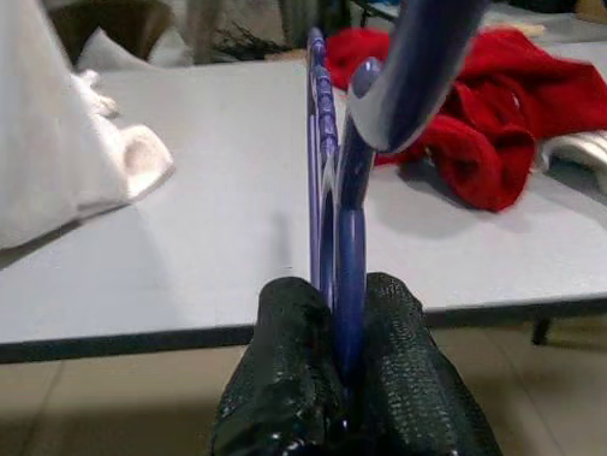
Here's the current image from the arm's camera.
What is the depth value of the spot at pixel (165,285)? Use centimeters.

Around 29.6 centimeters.

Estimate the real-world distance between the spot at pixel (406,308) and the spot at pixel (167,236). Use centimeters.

Around 29.6 centimeters.

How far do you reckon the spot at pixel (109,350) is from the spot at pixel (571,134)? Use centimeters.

Around 37.4 centimeters.

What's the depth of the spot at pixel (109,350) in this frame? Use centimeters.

Around 25.7 centimeters.

